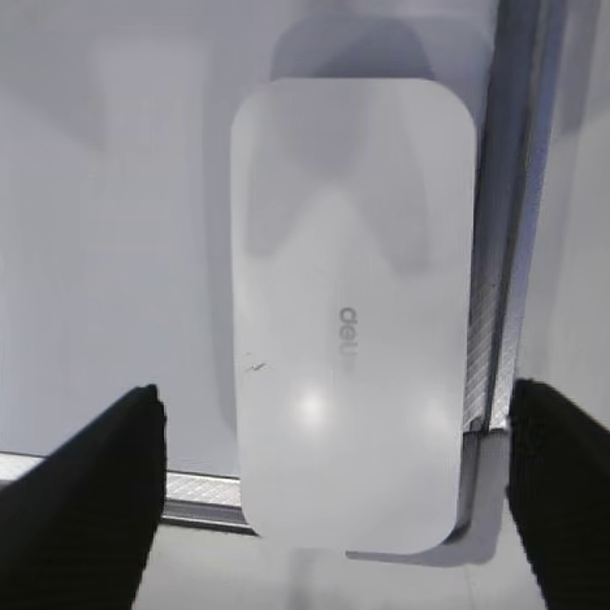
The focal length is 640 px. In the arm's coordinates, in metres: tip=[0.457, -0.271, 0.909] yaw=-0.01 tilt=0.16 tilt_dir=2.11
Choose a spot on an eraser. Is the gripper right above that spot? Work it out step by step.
Eraser: at (350, 312)
Going straight down, the gripper lands at: (346, 321)
Offset right in the picture ≈ 0.001 m
Offset up in the picture ≈ 0.002 m
Picture right, in the arm's axes = (cos(yaw), sin(yaw)) = (cos(-0.01), sin(-0.01)) = (1.000, -0.010)
Picture up, in the arm's axes = (-sin(yaw), cos(yaw)) = (0.010, 1.000)
Move = offset right × picture right + offset up × picture up = 0.001 × (1.000, -0.010) + 0.002 × (0.010, 1.000) = (0.001, 0.002) m
Goal = tip + move = (0.457, -0.271) + (0.001, 0.002) = (0.458, -0.269) m
Length of the move = √(0.001² + 0.002²) = 0.002 m
Lined up (within 0.02 m)? 0.002 < 0.02, so yes
